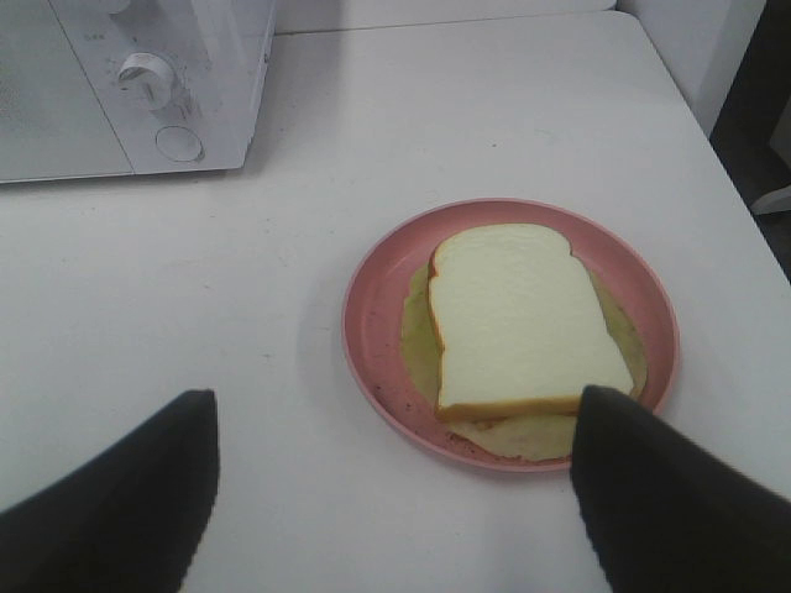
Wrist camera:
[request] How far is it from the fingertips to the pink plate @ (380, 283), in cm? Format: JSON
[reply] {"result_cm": 32.0}
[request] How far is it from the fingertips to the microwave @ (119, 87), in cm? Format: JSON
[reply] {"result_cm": 43.1}
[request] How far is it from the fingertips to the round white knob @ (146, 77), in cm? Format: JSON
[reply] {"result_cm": 39.8}
